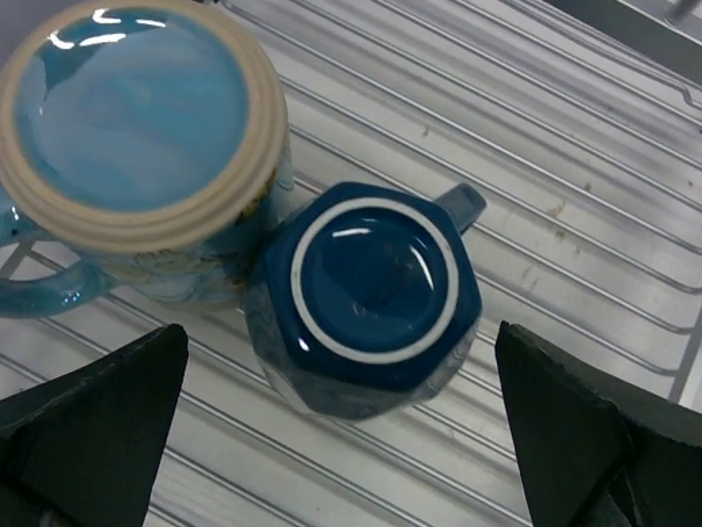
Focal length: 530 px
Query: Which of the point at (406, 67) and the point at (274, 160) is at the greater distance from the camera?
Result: The more distant is the point at (406, 67).
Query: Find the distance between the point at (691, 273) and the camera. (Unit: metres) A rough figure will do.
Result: The point at (691, 273) sits about 0.32 metres away.
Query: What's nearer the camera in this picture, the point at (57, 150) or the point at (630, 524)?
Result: The point at (630, 524) is closer.
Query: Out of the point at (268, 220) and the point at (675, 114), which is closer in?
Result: I'd say the point at (268, 220).
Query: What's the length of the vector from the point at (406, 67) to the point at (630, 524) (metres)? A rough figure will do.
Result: Around 0.31 metres.
